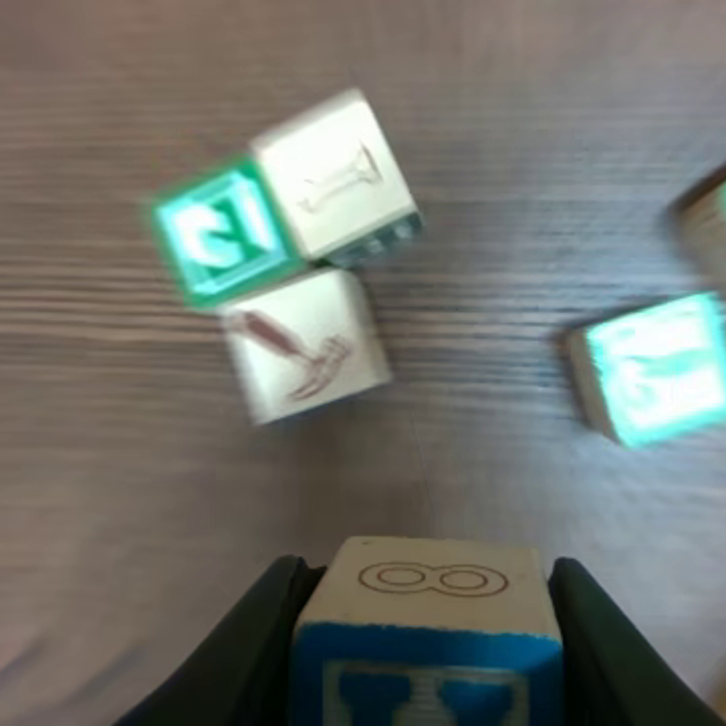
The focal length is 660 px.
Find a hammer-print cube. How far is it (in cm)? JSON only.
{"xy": [299, 329], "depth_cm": 16.1}
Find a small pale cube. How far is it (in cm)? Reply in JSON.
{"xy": [424, 636], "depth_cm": 7.1}
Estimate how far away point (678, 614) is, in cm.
18.1
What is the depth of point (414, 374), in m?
0.188
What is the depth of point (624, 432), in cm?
15.2
